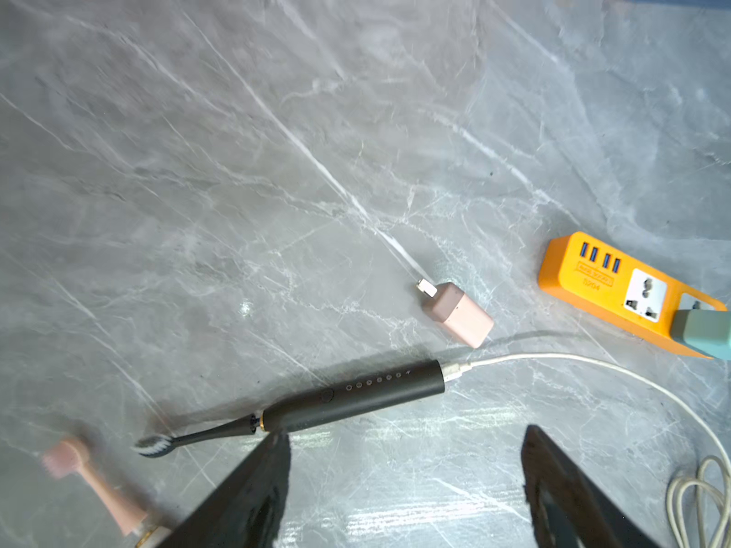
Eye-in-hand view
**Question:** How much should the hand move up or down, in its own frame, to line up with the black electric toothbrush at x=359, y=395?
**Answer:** 94 millimetres down

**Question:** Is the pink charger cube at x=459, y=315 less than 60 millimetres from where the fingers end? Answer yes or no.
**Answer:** no

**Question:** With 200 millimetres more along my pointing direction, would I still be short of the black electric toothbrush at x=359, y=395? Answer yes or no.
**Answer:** no

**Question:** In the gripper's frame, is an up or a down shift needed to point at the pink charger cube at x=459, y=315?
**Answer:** down

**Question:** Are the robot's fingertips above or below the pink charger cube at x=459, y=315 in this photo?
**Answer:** below

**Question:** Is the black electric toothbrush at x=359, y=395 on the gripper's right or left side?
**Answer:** left

